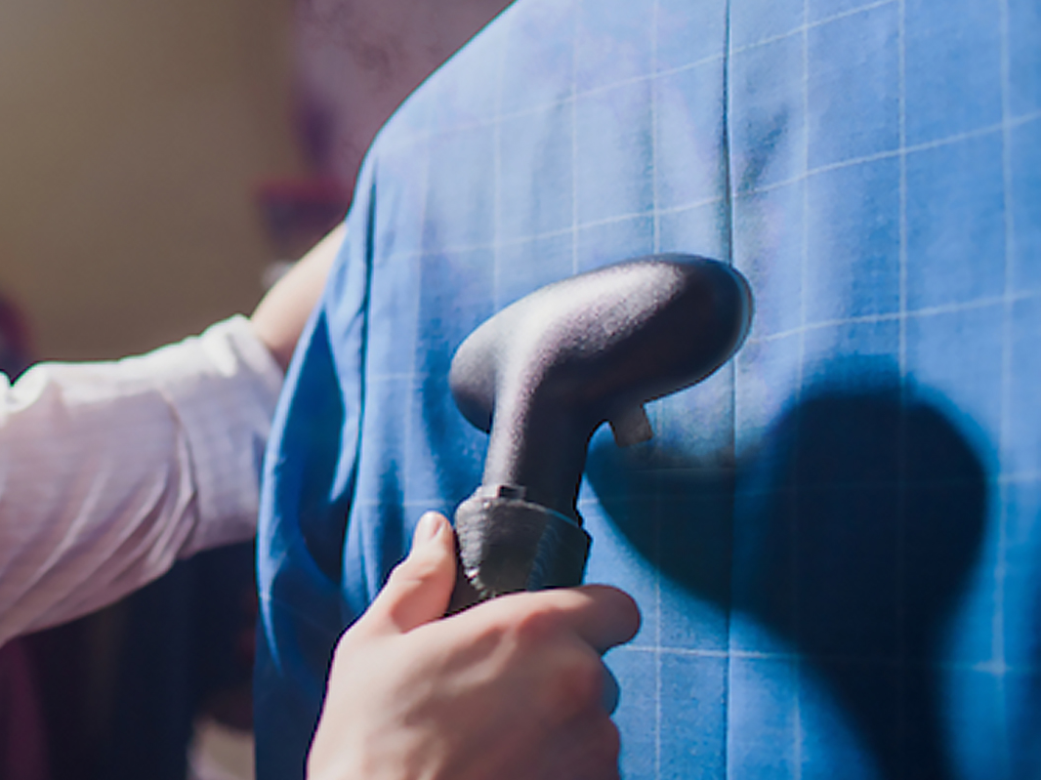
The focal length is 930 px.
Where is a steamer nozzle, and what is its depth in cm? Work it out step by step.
Position in the image: (571, 398)
Edge pixels: (451, 609), (684, 255)
Size in the image = sqrt((684 - 451)**2 + (609 - 255)**2) = 424 px
Actual size ~ 18.0 cm
Distance = focal length * actual size / size in the image = 930 * 18.0 / 424 = 39.5 cm
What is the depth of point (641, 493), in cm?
47.4
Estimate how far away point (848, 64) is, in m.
0.429
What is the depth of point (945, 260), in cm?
39.7
